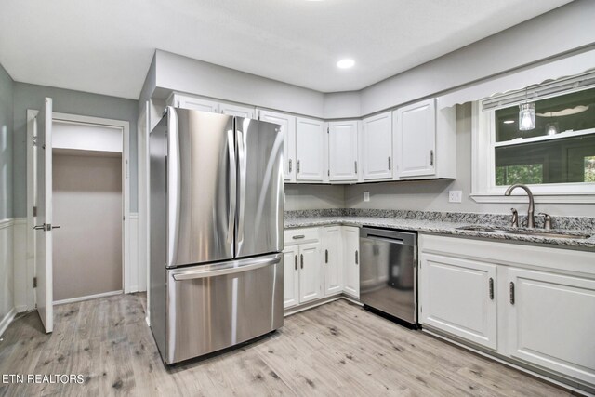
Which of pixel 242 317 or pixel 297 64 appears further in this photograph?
pixel 297 64

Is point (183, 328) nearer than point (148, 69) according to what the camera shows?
Yes

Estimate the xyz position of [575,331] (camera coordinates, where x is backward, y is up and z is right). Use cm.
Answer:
(-165, -78, 163)

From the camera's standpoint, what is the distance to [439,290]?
2312mm

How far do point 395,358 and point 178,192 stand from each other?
6.39 ft

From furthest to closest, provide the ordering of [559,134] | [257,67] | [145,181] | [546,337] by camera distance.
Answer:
[145,181], [257,67], [559,134], [546,337]

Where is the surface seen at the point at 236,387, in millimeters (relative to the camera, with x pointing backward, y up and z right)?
(-1780, -1187, -383)

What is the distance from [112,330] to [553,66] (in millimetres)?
4105

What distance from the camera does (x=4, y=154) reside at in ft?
8.90

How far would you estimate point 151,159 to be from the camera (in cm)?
246

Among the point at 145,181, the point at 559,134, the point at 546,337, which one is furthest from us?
the point at 145,181

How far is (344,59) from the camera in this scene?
2650 millimetres

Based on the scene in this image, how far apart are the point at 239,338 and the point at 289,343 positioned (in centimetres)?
42

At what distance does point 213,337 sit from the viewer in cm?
207

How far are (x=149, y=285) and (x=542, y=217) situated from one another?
131 inches

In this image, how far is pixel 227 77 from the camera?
277cm

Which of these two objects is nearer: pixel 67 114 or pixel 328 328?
pixel 328 328

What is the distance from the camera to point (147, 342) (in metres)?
2.36

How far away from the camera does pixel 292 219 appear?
3.42m

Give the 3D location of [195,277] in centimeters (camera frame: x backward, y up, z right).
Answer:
(-196, -55, -71)

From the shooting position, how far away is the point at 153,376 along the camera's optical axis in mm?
1899

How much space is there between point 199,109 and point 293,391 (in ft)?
7.76

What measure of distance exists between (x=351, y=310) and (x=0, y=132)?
3.77 meters
